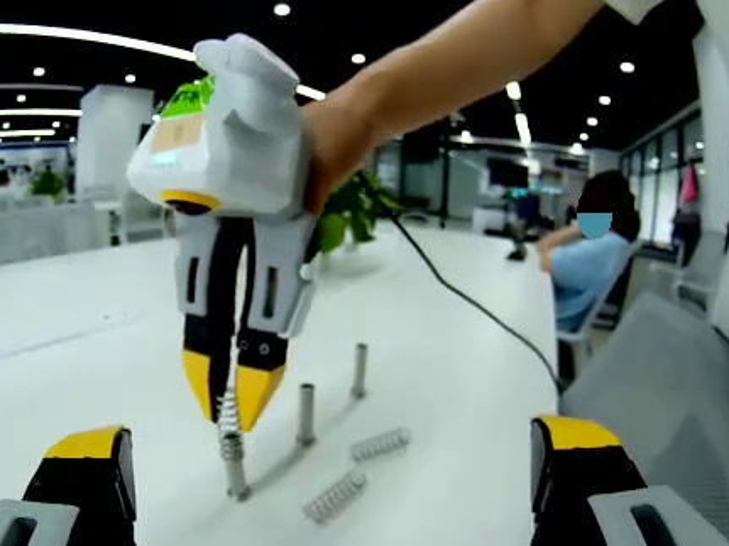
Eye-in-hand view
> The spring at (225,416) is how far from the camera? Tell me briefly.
Estimated at 190 mm.
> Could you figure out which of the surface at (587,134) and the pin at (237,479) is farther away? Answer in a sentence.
I'd go with the surface at (587,134).
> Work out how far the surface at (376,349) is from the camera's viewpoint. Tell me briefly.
Maybe 474 mm.
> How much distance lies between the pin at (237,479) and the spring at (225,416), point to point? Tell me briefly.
Close to 53 mm.
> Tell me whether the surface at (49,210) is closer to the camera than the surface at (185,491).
Nope.
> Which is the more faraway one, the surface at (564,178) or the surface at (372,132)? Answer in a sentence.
That's the surface at (564,178).
